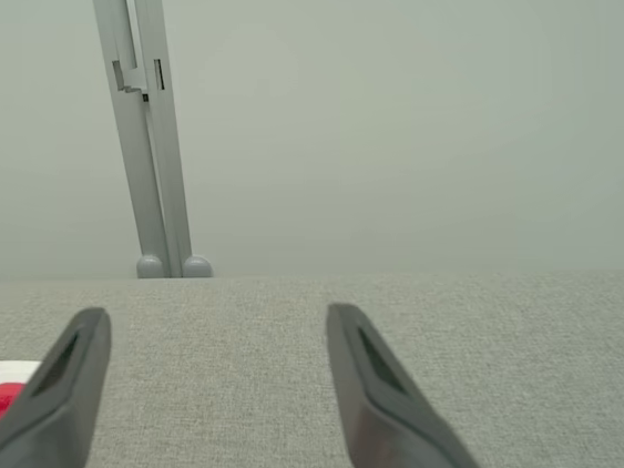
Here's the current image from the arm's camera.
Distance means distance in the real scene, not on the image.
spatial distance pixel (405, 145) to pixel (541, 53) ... 6.4 inches
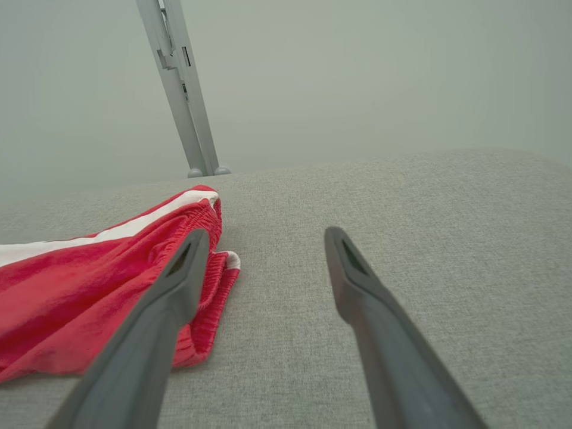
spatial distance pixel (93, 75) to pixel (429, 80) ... 26.9 inches
